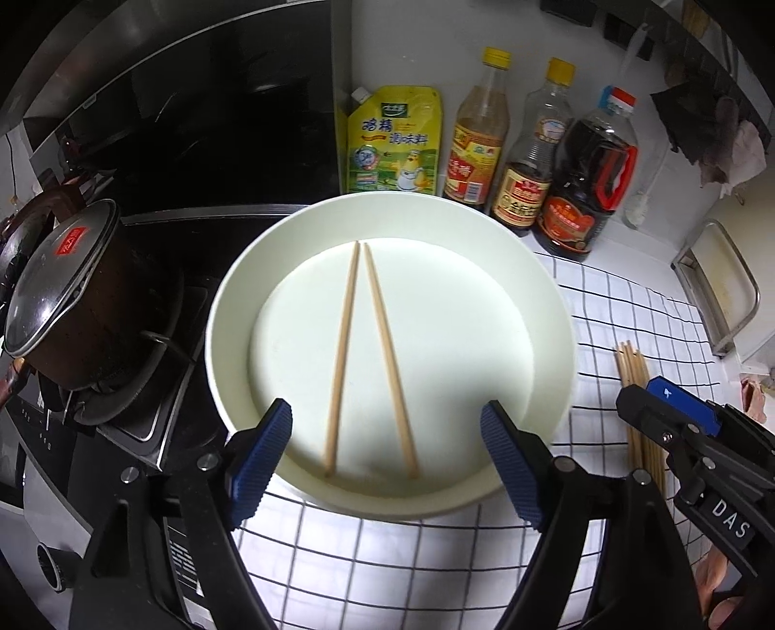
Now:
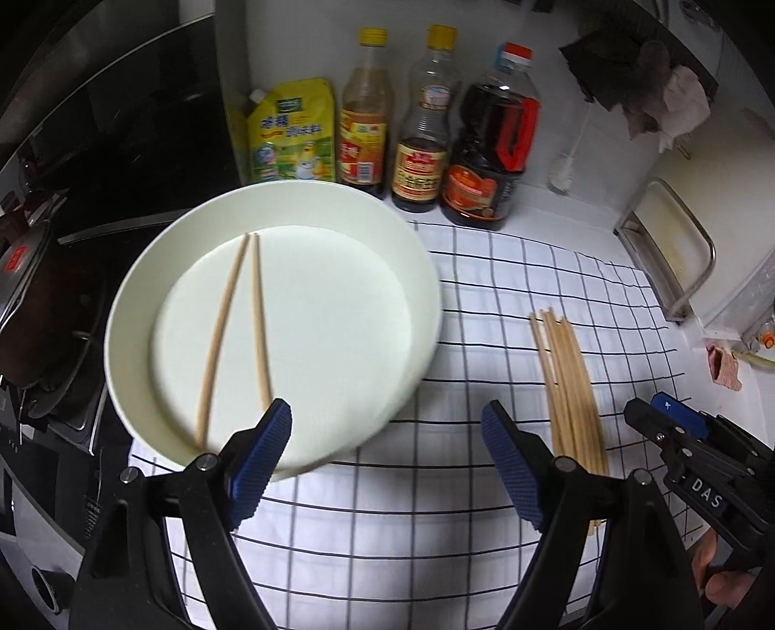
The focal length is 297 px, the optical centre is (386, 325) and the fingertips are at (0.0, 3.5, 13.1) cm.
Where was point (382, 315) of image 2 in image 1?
[506, 341]
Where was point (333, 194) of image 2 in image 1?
[455, 213]
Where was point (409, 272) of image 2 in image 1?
[533, 300]
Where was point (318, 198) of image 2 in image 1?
[438, 215]
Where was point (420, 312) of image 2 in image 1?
[546, 343]
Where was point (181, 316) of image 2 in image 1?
[286, 324]
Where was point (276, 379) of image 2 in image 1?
[412, 402]
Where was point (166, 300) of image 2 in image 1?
[267, 305]
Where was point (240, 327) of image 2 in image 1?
[366, 344]
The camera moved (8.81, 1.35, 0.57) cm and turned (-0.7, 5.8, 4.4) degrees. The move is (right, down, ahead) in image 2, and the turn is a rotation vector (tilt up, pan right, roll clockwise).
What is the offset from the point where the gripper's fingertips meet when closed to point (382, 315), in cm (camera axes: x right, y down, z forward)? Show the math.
Match in image 1: (506, 341)
Lens distortion: too large to triangulate
Estimated depth ≈ 26.4 cm
Right of the camera = (x − centre x) × depth / focal length = (382 − 386) × 26.4 / 297 = -0.4 cm
Down from the camera = (y − centre y) × depth / focal length = (315 − 325) × 26.4 / 297 = -0.9 cm
Offset = (right, down, depth) − fingertips = (-0.4, -0.9, 26.4) − (0.0, 3.5, 13.1) = (-0.4, -4.4, 13.3) cm
Would the fingertips close on that exact spot? no
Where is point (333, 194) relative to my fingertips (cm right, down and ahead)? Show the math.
Match in image 1: (455, 213)
Lens distortion: too large to triangulate
Estimated depth ≈ 28.1 cm
Right of the camera ≈ -5.4 cm
Down from the camera ≈ -13.4 cm
Offset = (right, down, depth) − fingertips = (-5.4, -13.4, 28.1) − (0.0, 3.5, 13.1) = (-5.4, -16.9, 15.0) cm
Would the fingertips close on that exact spot? no
